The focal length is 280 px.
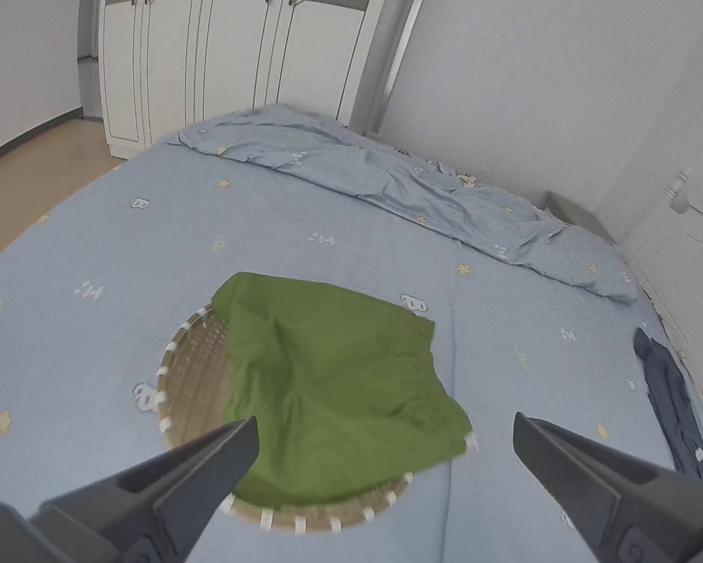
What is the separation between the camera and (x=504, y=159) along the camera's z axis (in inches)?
56.24

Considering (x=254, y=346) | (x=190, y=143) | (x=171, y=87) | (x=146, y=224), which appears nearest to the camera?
(x=254, y=346)

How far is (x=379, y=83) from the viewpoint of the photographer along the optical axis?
1.349 m

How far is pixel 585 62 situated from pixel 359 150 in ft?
4.794

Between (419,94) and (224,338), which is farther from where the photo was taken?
(419,94)

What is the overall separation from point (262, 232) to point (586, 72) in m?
1.812

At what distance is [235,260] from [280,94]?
968 millimetres

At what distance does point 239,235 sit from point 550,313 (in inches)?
28.43

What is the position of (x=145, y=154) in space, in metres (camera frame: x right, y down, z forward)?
(-0.604, -0.361, 0.678)

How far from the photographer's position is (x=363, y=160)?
73.4 centimetres

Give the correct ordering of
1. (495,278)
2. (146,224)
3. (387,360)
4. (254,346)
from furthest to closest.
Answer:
(495,278) → (146,224) → (387,360) → (254,346)

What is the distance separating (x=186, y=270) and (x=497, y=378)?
55.1 centimetres

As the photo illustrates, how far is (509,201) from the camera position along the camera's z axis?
833 mm

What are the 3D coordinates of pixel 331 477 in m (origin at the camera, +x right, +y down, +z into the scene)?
(-0.021, 0.170, 0.214)

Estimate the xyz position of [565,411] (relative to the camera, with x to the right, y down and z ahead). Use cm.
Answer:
(38.3, 23.9, 38.9)

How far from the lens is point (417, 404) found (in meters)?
0.260

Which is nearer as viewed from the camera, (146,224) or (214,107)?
(146,224)

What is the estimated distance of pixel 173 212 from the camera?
0.529 m

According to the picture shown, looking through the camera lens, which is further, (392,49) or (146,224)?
(392,49)

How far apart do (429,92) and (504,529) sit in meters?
1.745

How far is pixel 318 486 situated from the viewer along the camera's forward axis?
0.685 ft

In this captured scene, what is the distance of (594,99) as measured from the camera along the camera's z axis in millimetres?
1033

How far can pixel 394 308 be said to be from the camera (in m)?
0.334
